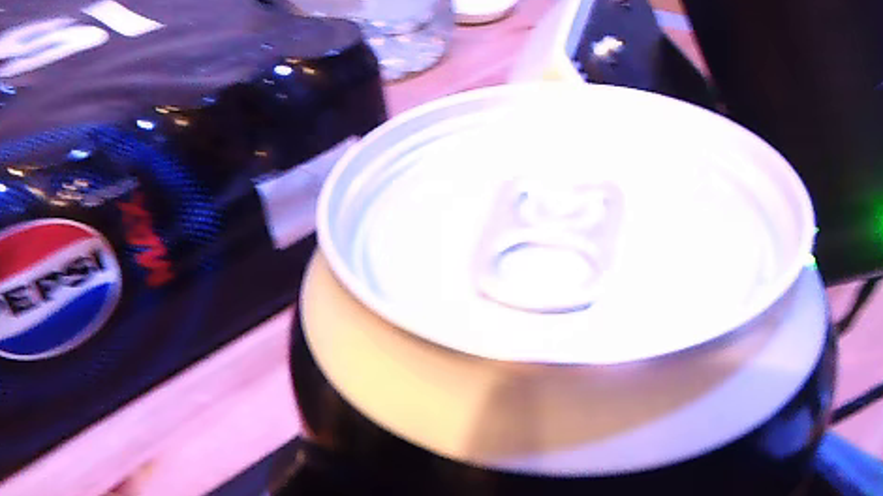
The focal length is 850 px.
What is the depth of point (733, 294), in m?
0.084
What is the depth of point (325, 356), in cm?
8.6
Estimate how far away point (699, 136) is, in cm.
10.3
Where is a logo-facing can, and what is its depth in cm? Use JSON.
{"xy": [560, 335], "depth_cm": 8.0}
